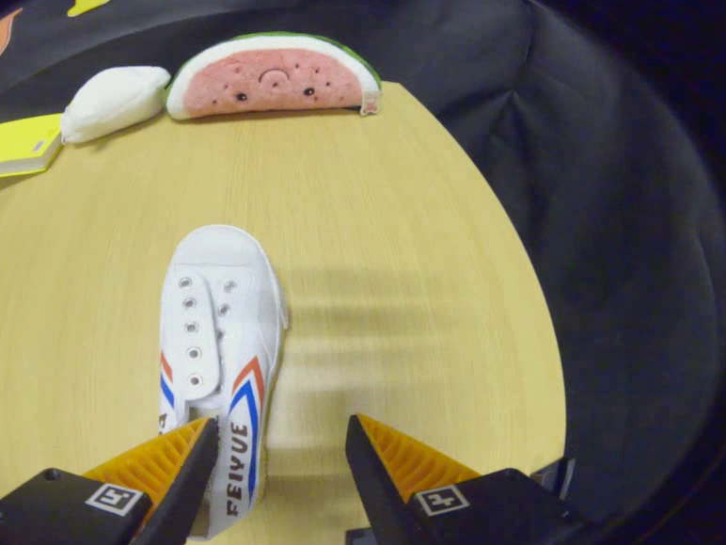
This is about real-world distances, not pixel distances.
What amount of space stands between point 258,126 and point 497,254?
34.3 cm

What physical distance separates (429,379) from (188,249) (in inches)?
8.16

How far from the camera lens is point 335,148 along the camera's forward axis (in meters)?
0.339

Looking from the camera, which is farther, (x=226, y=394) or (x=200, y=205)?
(x=200, y=205)

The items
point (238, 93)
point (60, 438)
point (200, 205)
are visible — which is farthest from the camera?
point (238, 93)

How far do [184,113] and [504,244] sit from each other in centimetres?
44.0

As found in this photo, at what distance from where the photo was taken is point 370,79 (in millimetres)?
345

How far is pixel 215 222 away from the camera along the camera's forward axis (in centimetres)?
24.8

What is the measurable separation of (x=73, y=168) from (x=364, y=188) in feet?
1.371

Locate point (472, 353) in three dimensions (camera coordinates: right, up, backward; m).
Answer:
(0.093, -0.071, -0.229)

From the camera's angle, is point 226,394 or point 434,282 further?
point 434,282

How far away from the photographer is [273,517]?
0.134 meters

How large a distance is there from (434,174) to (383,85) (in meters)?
0.338

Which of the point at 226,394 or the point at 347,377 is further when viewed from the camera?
the point at 347,377

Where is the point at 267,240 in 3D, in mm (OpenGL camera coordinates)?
(-79, 32, -246)

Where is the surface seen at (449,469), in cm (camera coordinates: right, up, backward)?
(4.1, -8.4, -9.1)

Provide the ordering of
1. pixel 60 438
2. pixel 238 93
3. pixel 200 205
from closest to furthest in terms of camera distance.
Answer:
pixel 60 438
pixel 200 205
pixel 238 93

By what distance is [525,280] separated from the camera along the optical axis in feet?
0.927

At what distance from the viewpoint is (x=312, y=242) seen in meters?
0.253

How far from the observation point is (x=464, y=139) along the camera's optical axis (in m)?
0.758

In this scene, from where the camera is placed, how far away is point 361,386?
199 mm

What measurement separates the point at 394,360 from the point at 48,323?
12.20 inches

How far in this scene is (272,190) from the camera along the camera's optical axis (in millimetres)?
281
